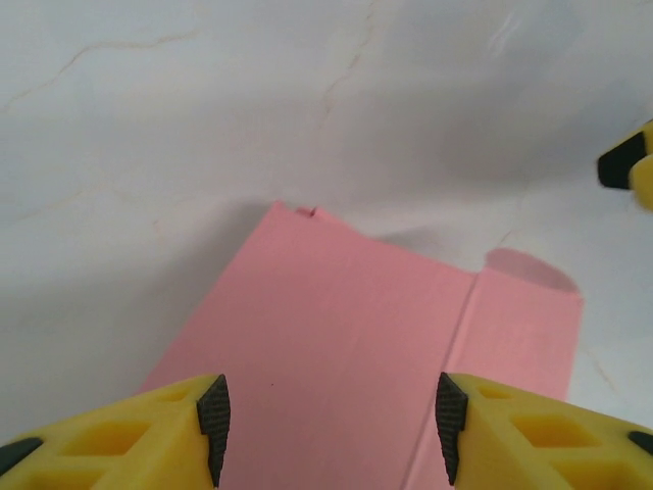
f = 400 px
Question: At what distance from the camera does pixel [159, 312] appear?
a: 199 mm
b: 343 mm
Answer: a

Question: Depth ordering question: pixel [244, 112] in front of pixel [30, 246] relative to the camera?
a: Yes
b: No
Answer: b

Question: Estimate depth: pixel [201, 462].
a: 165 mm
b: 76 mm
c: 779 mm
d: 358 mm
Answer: b

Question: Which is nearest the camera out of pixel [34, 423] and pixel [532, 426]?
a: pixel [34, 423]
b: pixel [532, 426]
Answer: b

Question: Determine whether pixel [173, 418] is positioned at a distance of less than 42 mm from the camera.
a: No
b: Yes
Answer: a

